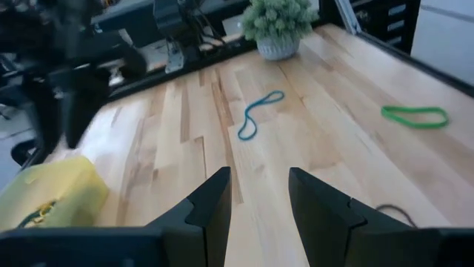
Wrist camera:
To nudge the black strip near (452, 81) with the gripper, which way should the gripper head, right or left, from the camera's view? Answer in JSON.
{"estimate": "right"}

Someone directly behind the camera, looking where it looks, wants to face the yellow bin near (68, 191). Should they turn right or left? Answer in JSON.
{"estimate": "left"}

